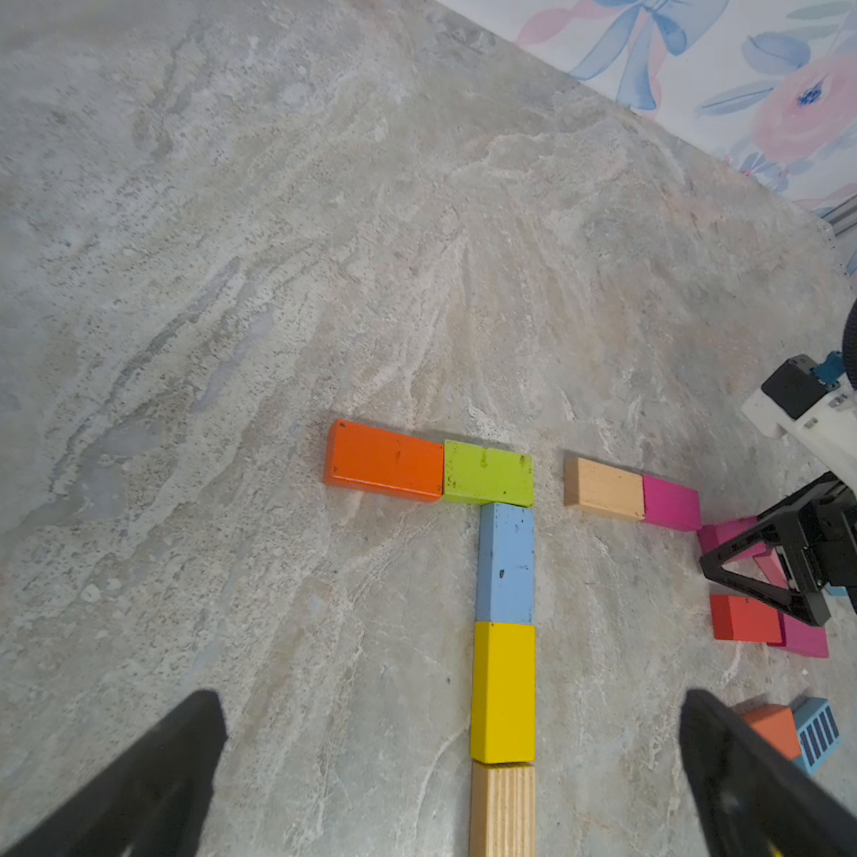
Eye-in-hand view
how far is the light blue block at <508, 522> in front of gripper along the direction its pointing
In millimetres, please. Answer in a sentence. In the pointing direction, the distance still to close between the jaws and the light blue block at <508, 522> is 158 millimetres.
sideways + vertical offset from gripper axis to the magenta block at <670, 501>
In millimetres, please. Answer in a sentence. Move the gripper 154 millimetres to the right and 104 millimetres down.
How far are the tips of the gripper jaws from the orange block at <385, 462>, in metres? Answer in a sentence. The distance from the fingertips to the orange block at <385, 462> is 0.157 metres.
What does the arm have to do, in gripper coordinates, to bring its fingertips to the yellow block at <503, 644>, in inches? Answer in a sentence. The gripper should go 1.0 inches to the right, 4.5 inches down and 4.5 inches forward.
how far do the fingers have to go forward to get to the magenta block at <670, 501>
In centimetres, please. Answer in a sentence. The axial distance from the jaws to the magenta block at <670, 501> is 22.1 centimetres.
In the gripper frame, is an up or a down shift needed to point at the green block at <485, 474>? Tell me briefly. Go down.
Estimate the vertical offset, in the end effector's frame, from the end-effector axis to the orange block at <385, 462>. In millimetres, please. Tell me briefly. Move 33 millimetres down.
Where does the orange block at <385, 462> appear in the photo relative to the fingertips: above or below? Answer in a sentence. The orange block at <385, 462> appears above the fingertips in the photo.
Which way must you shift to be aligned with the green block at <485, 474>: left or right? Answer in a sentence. From the hand's current position, the green block at <485, 474> is to the right.
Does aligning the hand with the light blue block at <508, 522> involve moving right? Yes
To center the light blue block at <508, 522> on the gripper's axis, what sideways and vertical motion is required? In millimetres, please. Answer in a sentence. It's 31 millimetres to the right and 74 millimetres down in the gripper's frame.
